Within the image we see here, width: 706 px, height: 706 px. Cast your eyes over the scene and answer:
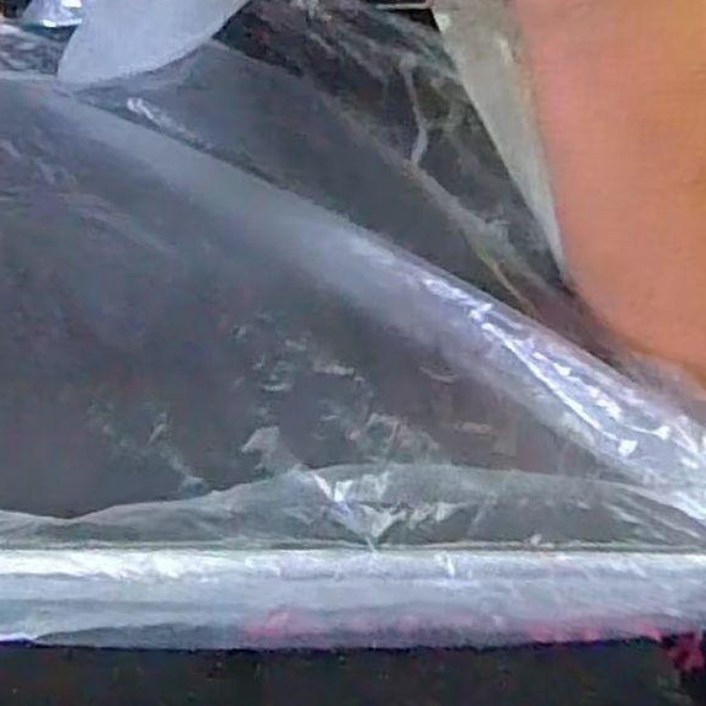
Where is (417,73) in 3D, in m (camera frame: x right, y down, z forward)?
(0.032, -0.143, 0.468)

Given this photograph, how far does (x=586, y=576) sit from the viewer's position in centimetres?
25.9

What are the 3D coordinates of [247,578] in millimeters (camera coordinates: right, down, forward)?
(-28, 56, 241)

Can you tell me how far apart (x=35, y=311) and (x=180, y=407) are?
0.061 meters

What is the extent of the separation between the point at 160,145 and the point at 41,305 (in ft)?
0.356

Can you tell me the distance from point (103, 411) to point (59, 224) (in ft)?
0.289

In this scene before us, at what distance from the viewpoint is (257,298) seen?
302 millimetres

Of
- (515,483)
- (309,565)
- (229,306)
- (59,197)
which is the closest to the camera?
(309,565)

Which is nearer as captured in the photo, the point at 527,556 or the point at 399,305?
the point at 527,556

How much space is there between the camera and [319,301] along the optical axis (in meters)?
0.305

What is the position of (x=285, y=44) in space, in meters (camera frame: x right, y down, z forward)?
(-0.035, -0.157, 0.457)

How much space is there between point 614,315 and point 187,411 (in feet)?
0.485

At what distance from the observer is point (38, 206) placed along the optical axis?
12.85 inches

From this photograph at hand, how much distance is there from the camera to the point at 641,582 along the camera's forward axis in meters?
0.262

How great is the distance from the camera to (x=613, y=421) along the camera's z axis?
0.939 ft

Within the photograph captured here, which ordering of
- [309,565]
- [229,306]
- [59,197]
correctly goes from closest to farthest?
[309,565], [229,306], [59,197]

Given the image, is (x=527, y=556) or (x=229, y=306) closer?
(x=527, y=556)

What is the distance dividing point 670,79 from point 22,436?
203 mm

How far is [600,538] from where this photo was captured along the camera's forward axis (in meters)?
0.265

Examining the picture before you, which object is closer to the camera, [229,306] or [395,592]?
[395,592]

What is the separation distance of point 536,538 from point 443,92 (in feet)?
0.887

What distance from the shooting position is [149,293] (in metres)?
0.300

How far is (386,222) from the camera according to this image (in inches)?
13.50
